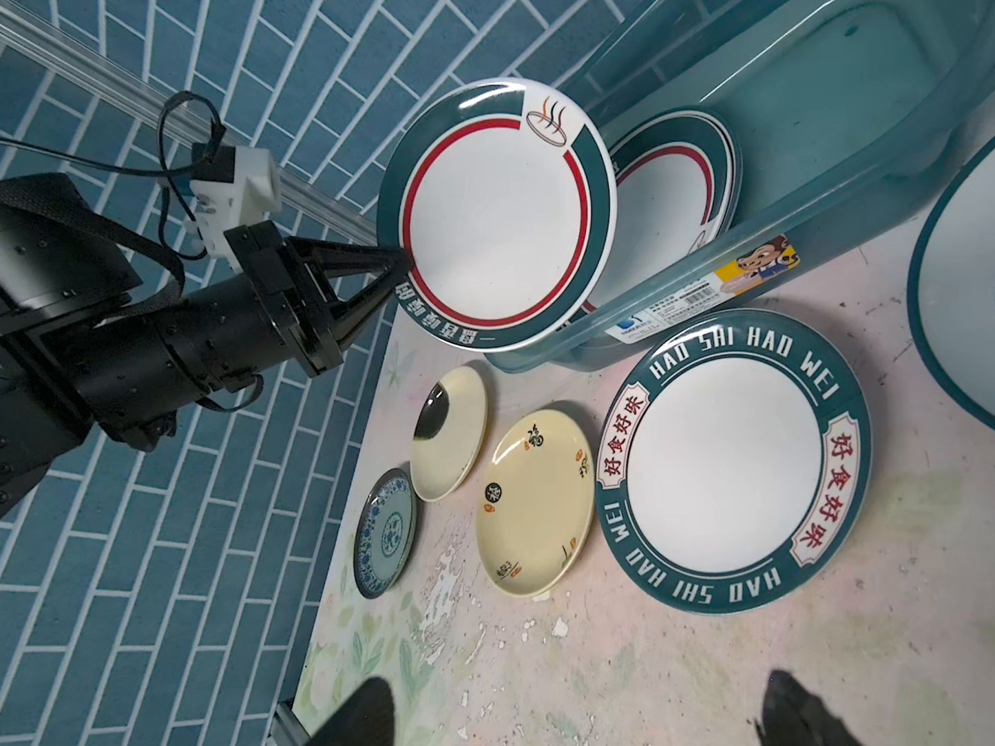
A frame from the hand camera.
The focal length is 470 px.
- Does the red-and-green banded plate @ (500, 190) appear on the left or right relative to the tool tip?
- left
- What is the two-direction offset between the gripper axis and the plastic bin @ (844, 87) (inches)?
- 7.5 in right, 5.5 in up
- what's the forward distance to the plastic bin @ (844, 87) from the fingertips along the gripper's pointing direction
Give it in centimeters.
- 32.4 cm
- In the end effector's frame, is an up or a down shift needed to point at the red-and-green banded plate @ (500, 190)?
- up
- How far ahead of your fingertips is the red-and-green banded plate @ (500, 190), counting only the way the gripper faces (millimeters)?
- 319 mm
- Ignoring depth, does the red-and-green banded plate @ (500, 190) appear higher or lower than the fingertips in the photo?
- higher
